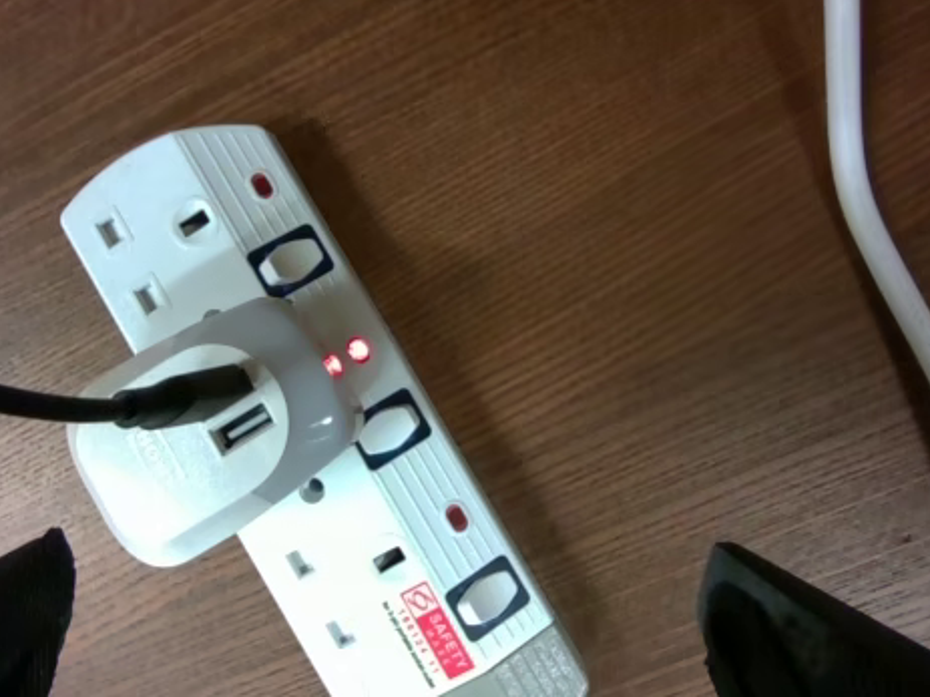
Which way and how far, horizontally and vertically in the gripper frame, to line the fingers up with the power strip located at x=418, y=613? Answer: right 0.8 cm and down 7.1 cm
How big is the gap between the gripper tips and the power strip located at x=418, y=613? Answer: approx. 9.2 cm
